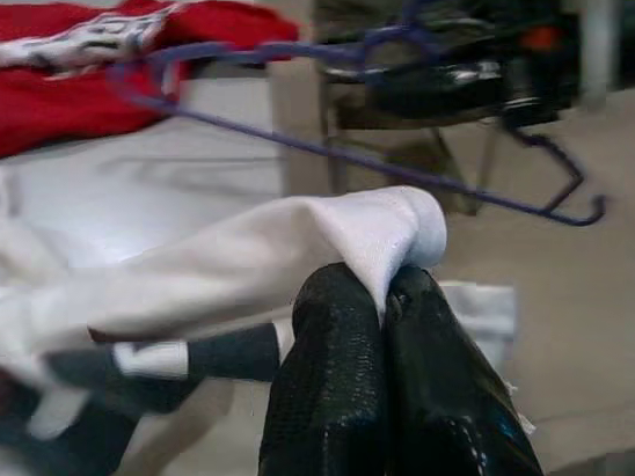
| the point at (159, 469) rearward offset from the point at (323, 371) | 10 cm. |
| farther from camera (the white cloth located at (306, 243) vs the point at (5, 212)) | The point at (5, 212). |
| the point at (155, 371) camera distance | 11 cm. |
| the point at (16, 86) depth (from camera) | 41 cm. |
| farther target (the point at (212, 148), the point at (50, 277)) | The point at (212, 148). |
